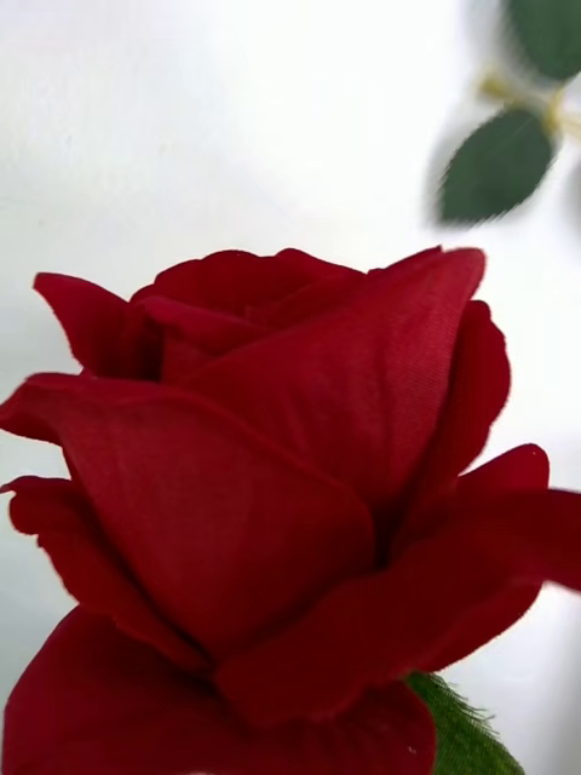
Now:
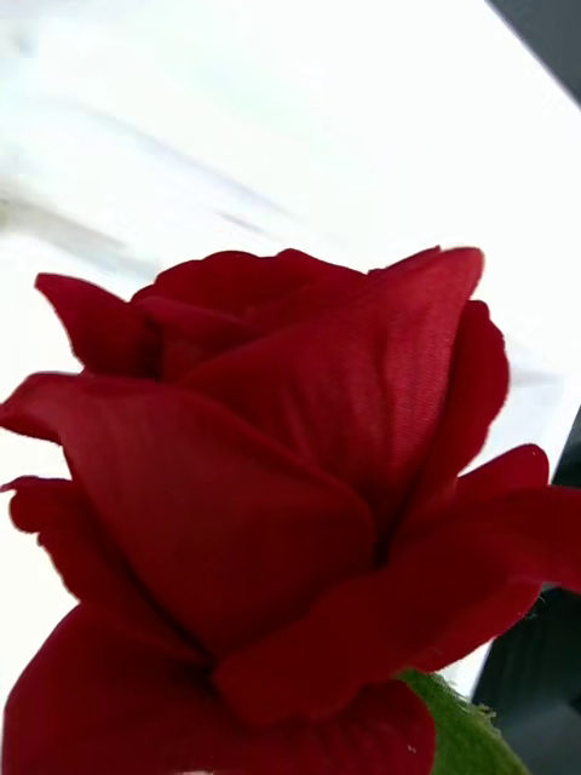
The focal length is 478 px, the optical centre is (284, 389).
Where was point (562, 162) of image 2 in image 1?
out of view
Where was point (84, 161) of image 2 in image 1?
out of view
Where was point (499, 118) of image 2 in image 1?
out of view
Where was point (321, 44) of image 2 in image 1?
out of view
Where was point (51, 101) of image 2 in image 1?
out of view
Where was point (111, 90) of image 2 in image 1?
out of view
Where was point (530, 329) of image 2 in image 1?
out of view
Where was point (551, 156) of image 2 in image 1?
out of view
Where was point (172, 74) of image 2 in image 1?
out of view
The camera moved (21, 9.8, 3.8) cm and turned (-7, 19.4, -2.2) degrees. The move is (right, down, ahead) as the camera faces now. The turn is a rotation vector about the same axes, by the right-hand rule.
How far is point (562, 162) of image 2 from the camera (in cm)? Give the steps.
In image 1: out of view, so can't triangulate
Estimated depth ~ 34.9 cm
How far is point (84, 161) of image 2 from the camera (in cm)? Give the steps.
In image 1: out of view, so can't triangulate
Estimated depth ~ 20.7 cm
